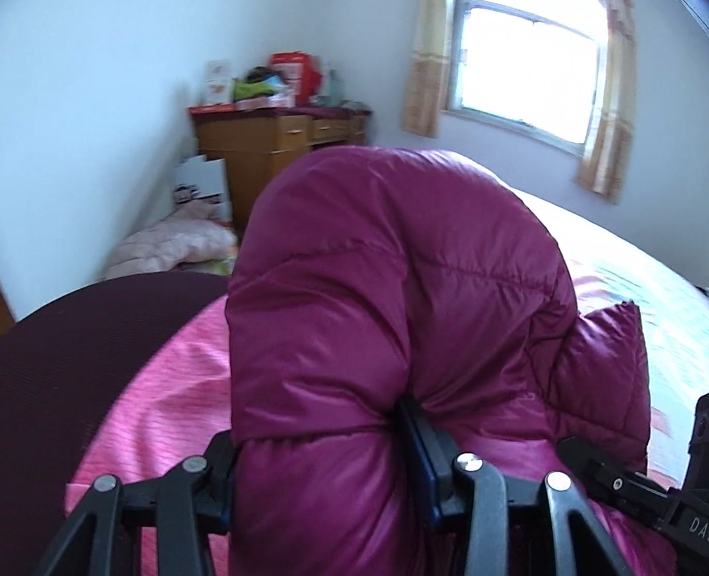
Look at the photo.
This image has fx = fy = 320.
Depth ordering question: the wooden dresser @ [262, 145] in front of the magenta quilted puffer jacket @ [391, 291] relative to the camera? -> No
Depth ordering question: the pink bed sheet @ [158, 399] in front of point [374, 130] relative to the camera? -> Yes
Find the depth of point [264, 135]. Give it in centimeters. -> Roughly 123.7cm from the viewpoint.
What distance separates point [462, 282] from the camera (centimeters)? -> Its depth is about 12.4cm.
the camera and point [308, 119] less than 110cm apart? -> No
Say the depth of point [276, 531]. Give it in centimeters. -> 6.4cm from the camera.
